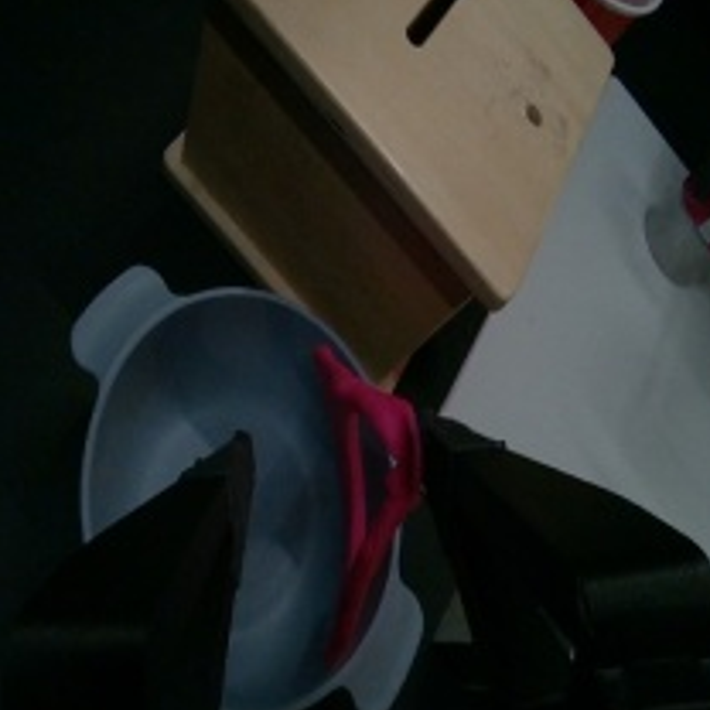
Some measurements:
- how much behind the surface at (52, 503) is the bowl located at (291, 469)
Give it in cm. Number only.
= 3.6
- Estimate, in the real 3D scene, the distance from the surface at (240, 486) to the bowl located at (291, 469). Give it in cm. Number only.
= 11.4
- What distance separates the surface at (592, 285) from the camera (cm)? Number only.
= 37.2
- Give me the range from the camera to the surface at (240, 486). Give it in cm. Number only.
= 12.7
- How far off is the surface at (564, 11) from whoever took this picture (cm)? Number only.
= 25.7
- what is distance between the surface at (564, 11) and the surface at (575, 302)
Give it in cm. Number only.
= 14.8
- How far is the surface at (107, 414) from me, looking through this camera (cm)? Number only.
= 17.6
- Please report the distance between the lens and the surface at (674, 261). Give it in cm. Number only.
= 40.1
